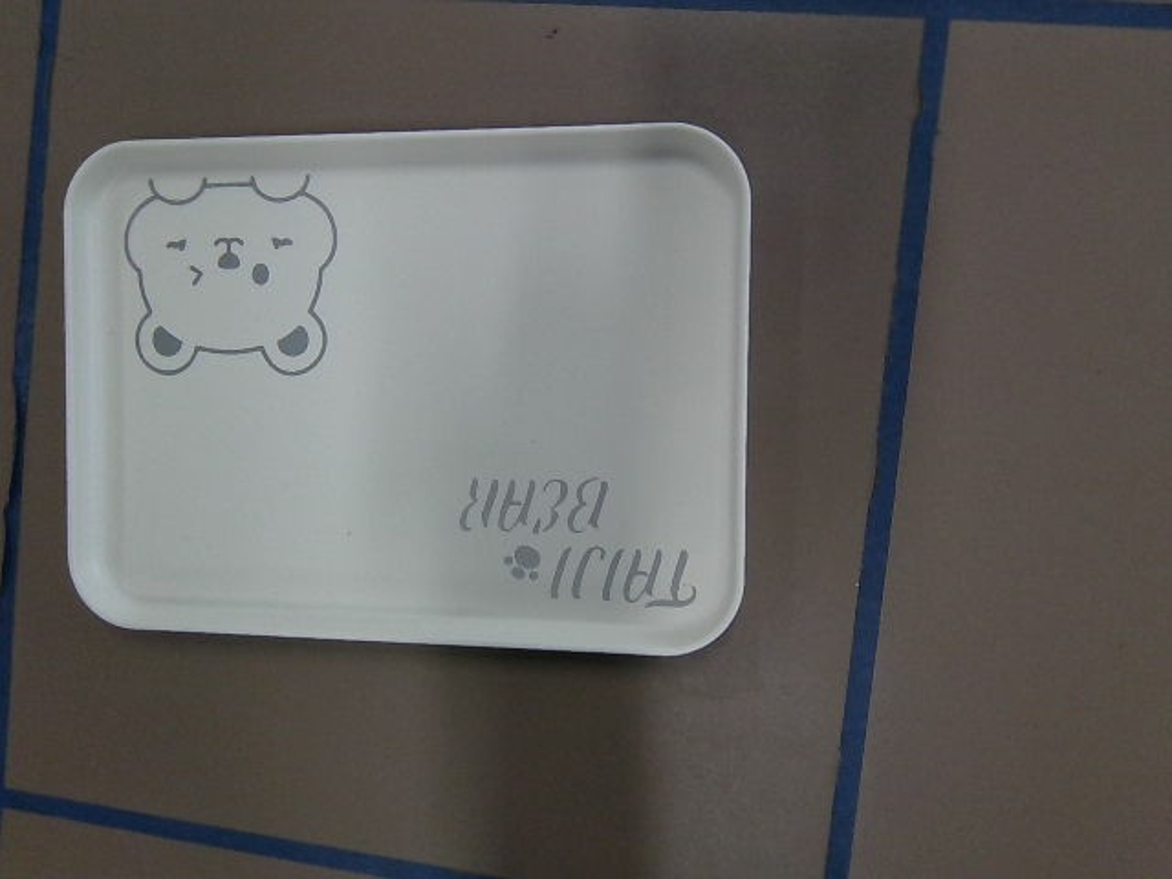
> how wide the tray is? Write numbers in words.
three hundred nine millimetres
